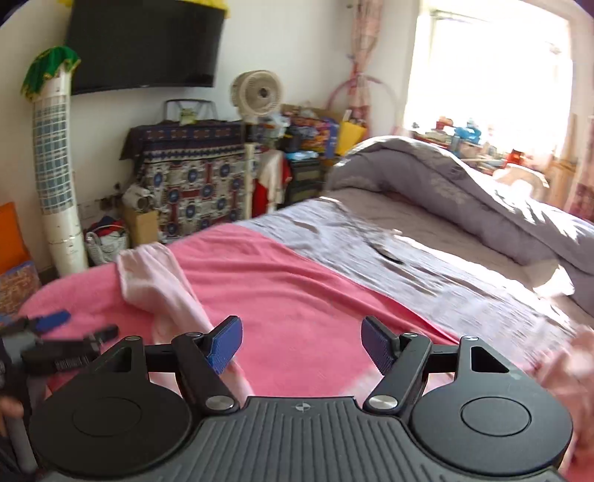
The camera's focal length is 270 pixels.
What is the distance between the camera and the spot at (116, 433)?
approximately 3.8 cm
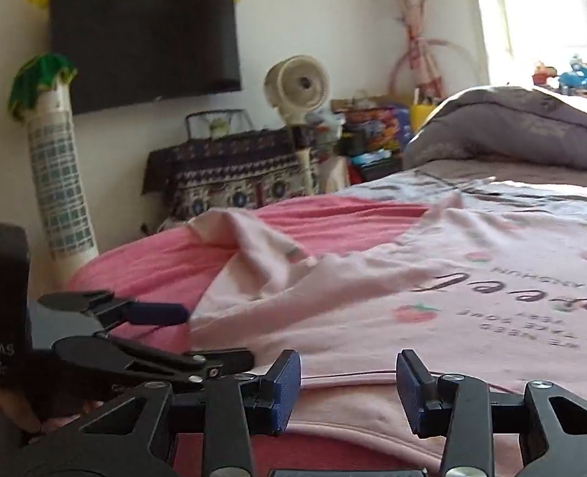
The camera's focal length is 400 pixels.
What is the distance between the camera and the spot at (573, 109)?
approximately 82.1 cm
